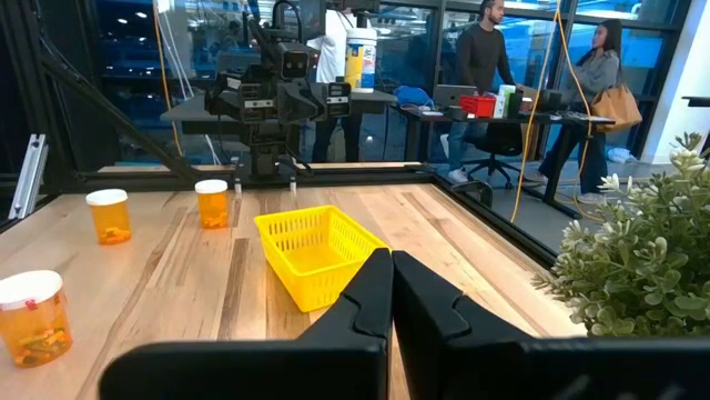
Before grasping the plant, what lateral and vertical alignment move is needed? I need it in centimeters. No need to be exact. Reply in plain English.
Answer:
Move 12 cm to the right and 4 cm down to align with the plant.
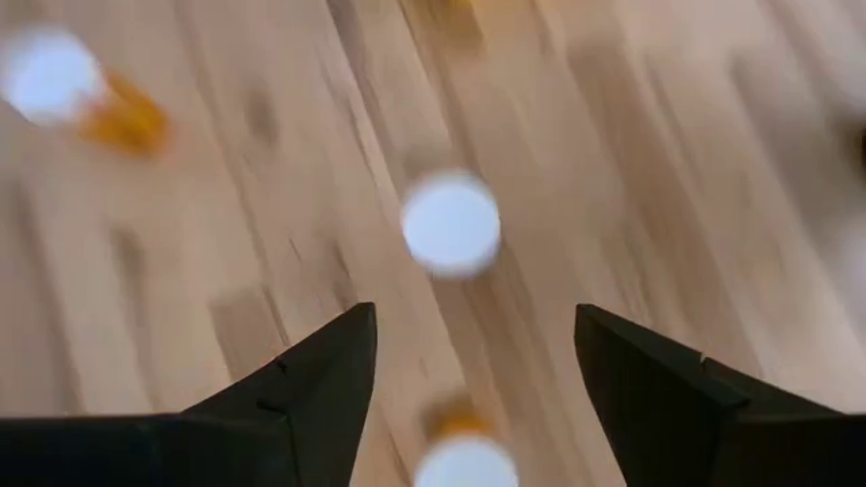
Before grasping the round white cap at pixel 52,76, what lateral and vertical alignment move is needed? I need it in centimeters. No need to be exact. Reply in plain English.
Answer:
Move 21 cm to the left and 6 cm up to align with the round white cap at pixel 52,76.
